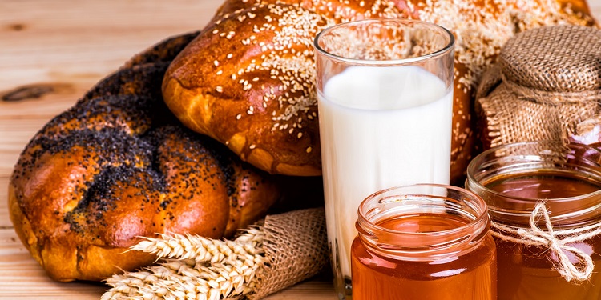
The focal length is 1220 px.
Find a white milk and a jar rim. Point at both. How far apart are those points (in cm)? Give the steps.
White milk: at (379, 140), depth ~ 59.0 cm
Jar rim: at (422, 205), depth ~ 57.6 cm
Gap in the image plane ~ 3.6 cm
Depth gap = 59.0 - 57.6 = 1.4 cm
Straight-line distance = sqrt(gap in the image plane**2 + depth gap**2) = sqrt(3.6**2 + 1.4**2) = 3.9 cm
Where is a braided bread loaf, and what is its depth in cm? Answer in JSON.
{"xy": [127, 177], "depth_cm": 65.6}
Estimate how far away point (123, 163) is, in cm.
66.6
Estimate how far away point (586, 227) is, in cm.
57.0
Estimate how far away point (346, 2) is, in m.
0.699
